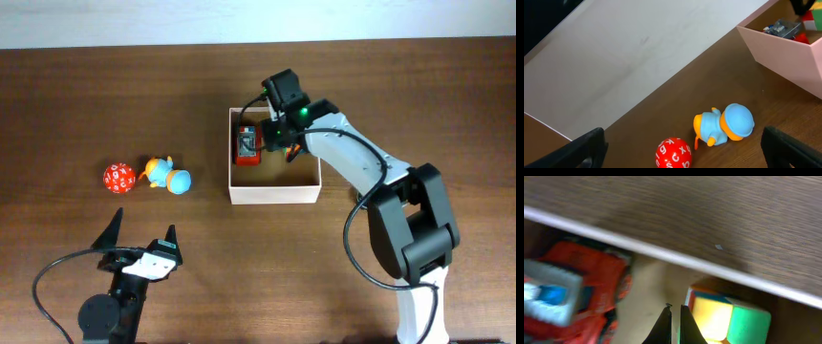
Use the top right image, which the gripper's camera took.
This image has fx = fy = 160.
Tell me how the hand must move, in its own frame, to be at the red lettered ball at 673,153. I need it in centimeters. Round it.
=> Looks like 2 centimeters left, 15 centimeters down and 11 centimeters forward.
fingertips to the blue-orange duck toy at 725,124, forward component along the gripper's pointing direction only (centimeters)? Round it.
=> That'd be 13 centimeters.
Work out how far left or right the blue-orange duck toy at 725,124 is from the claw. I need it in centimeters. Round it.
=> Should be 6 centimeters right.
